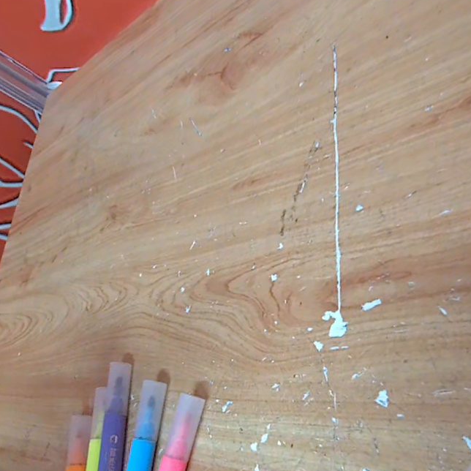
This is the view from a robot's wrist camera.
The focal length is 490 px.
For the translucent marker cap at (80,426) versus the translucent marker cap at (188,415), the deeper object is the translucent marker cap at (80,426).
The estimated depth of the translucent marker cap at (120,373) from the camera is 35.9 cm.
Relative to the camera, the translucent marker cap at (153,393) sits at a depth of 32.4 cm.
